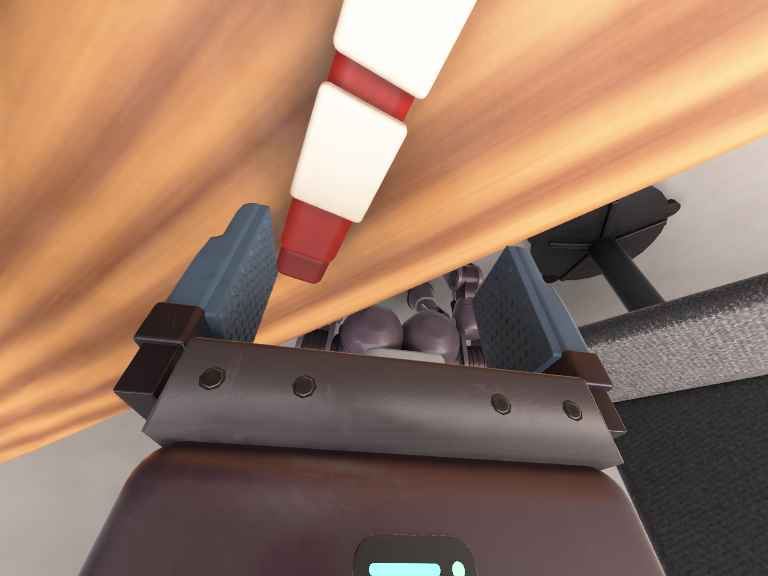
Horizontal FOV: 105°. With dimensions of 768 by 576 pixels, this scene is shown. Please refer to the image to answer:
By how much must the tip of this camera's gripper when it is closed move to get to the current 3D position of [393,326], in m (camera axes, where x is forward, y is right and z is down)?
(0.556, 0.021, 0.102)

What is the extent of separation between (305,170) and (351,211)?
1.06 inches

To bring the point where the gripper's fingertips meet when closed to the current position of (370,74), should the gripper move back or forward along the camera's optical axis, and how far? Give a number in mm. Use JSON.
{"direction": "back", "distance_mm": 24}

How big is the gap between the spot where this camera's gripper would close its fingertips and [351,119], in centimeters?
5.6

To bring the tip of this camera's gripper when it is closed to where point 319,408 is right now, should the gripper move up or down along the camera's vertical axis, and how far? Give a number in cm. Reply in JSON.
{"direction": "down", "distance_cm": 3.6}

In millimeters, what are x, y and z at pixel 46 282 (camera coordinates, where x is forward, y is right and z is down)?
(224, -255, -4)

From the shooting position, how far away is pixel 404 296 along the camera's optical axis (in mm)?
1367

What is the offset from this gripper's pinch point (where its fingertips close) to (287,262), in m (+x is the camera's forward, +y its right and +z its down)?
(0.045, -0.058, -0.003)

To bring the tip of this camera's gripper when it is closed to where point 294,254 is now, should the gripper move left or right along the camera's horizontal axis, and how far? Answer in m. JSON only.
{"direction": "left", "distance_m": 0.053}

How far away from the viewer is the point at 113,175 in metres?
0.160

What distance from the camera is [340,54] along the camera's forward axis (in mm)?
105

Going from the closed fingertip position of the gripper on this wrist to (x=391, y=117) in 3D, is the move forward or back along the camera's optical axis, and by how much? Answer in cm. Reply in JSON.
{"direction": "back", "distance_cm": 1.7}

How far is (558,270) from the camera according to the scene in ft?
3.921

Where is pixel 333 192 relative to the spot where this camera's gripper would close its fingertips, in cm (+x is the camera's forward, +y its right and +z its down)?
(0.2, -2.4, -3.1)

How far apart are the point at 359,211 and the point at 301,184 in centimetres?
2.8

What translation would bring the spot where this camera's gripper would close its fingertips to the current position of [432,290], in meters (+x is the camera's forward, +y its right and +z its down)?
(1.117, 0.204, 0.023)

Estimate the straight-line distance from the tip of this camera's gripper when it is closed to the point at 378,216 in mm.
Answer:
56

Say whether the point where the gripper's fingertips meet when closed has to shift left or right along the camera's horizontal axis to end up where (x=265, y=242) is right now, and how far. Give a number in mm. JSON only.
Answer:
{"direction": "left", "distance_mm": 44}

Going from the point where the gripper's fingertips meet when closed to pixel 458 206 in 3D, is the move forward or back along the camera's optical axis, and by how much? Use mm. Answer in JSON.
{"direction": "forward", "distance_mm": 41}

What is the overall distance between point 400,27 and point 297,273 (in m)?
0.130
